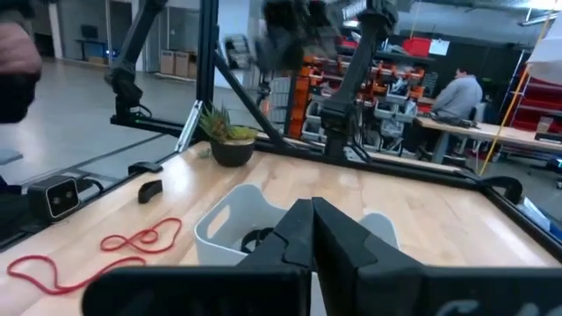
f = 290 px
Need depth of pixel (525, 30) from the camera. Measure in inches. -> Approximately 143.0 in.
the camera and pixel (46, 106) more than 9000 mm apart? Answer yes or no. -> No.
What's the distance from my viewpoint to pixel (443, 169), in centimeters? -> Estimated at 75.8 cm.
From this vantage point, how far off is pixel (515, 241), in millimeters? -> 485 mm, roughly.
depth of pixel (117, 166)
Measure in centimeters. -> Looks like 238.2 cm.
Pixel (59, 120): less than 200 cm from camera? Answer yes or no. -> No.
